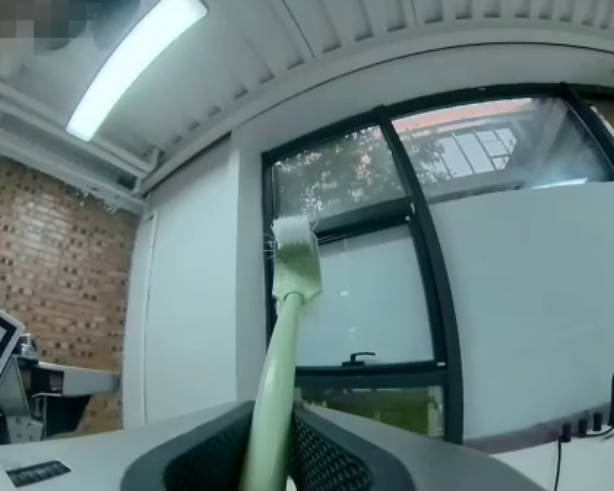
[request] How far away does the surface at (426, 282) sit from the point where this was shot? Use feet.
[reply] 3.9
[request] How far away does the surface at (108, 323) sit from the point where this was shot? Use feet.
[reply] 4.6
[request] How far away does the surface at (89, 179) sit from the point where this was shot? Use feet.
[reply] 4.8
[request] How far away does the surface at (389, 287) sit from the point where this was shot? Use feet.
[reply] 4.1
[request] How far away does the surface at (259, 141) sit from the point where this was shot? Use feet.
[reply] 6.2
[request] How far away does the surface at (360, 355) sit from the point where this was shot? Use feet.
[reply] 3.7
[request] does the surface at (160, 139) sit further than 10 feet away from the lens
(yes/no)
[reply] no
